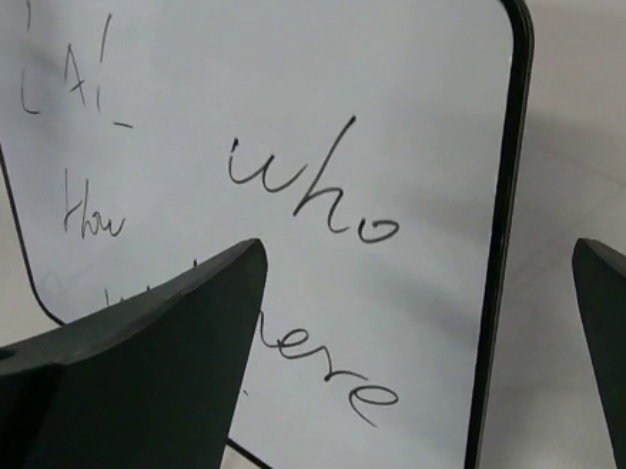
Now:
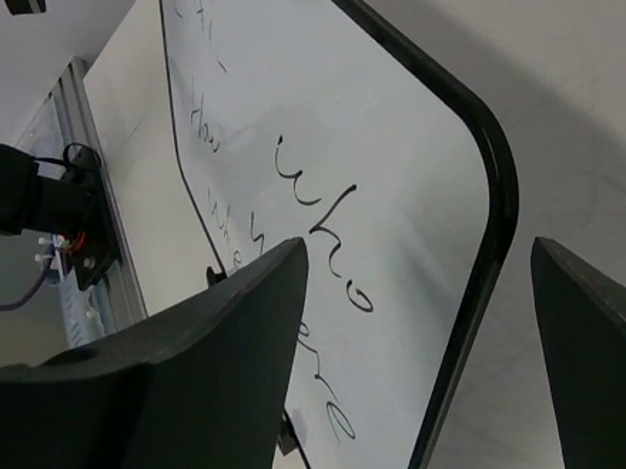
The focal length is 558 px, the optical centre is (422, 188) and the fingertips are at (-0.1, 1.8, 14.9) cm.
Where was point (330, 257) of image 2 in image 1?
[329, 216]
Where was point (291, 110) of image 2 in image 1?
[248, 101]
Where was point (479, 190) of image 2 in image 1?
[499, 32]
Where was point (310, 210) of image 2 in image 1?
[290, 189]
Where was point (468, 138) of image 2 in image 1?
out of view
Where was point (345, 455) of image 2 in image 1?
[388, 434]
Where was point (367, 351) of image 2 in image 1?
[400, 279]
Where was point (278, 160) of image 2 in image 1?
[233, 168]
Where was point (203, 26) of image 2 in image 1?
[84, 100]
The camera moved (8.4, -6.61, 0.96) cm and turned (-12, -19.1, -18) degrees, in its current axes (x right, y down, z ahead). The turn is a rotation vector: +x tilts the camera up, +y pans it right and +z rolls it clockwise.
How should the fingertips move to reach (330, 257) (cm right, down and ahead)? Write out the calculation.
Same point in image 1: (329, 216)
Lens distortion: small
With the camera's turn undone = (329, 216) rotated by (12, 19.1, 18) degrees = (529, 98)
Shift in x = 529 - 330 = 199 px
Pixels from centre = 529 - 422 = 107 px
Depth = (focal length · move right - pixels from centre · move ahead) / shift = (558 · 8.4 - 107 · 0.96) / 199 = (4687.2 - 102.72) / 199 = 4584.48 / 199 = 23.0 cm
Right of the camera = (x - centre x) · depth / focal length = (330 - 422) · 23.0 / 558 = -3.8 cm
Down from the camera = (y - centre y) · depth / focal length = (257 - 188) · 23.0 / 558 = 2.8 cm
From the fingertips = (right, down, depth) - fingertips = (-3.8, 2.8, 23.0) - (-0.1, 1.8, 14.9) = (-3.7, 1.0, 8.1) cm
Between the fingers? no
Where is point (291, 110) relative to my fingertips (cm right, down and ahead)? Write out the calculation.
Same point in image 1: (248, 101)
Lens distortion: small
With the camera's turn undone = (248, 101) rotated by (12, 19.1, 18) degrees = (487, -40)
Shift in x = 487 - 291 = 196 px
Pixels from centre = 487 - 422 = 65 px
Depth = (focal length · move right - pixels from centre · move ahead) / shift = (558 · 8.4 - 65 · 0.96) / 196 = (4687.2 - 62.4) / 196 = 4624.8 / 196 = 23.6 cm
Right of the camera = (x - centre x) · depth / focal length = (291 - 422) · 23.6 / 558 = -5.5 cm
Down from the camera = (y - centre y) · depth / focal length = (110 - 188) · 23.6 / 558 = -3.3 cm
From the fingertips = (right, down, depth) - fingertips = (-5.5, -3.3, 23.6) - (-0.1, 1.8, 14.9) = (-5.4, -5.1, 8.7) cm
Between the fingers? no
